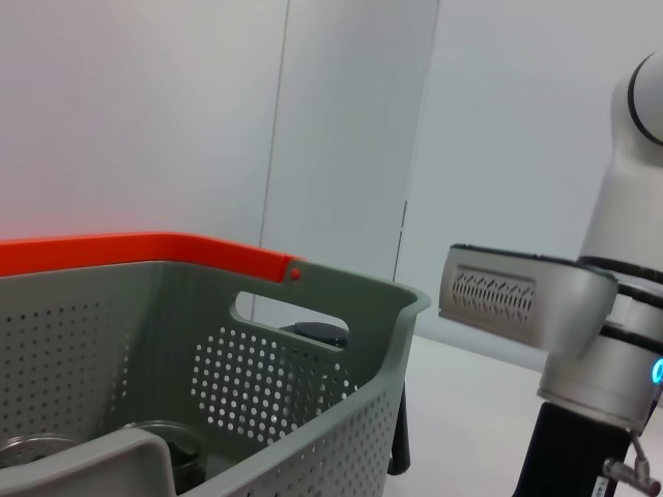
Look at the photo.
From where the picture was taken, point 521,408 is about 76 cm away.
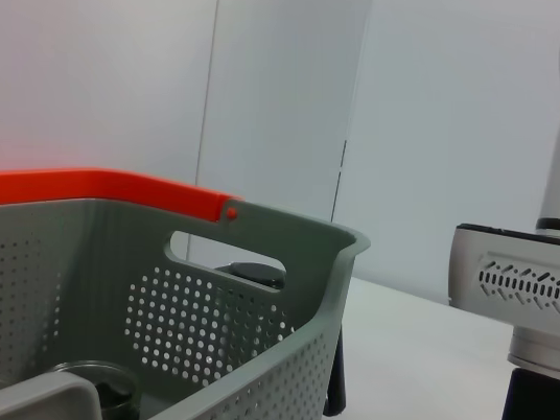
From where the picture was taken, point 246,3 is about 68 cm away.
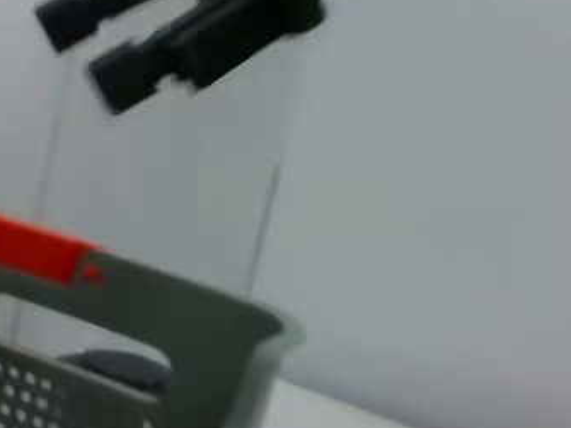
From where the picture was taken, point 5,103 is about 62 cm away.
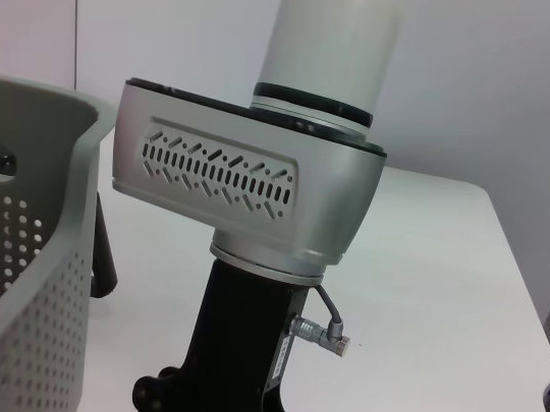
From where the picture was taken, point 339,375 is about 46 cm away.
